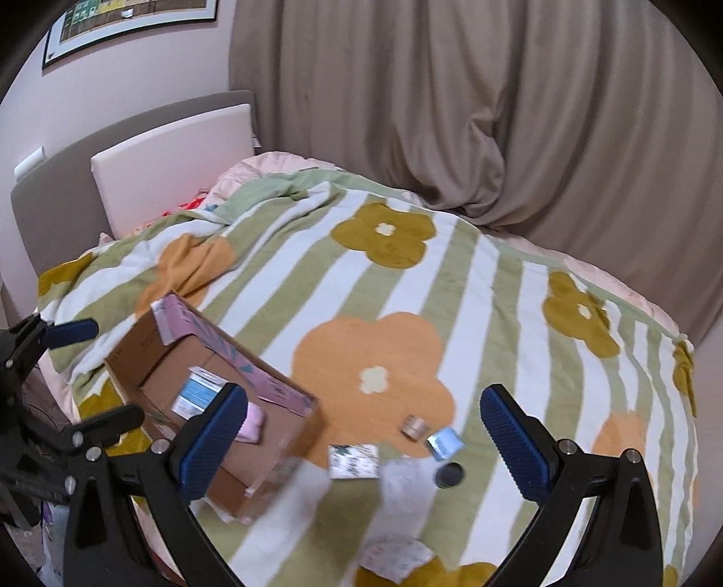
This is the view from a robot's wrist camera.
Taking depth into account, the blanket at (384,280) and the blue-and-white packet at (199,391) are 0.403 m apart.
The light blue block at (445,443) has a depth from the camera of 0.333 m.
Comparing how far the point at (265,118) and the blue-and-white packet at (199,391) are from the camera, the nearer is the blue-and-white packet at (199,391).
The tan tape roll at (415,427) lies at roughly 0.351 m from the camera.
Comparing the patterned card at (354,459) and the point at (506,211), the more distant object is the point at (506,211).
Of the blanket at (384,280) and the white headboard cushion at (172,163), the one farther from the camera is the white headboard cushion.
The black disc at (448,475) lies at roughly 0.304 m from the camera.
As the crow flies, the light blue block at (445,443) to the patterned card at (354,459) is 0.124 m.
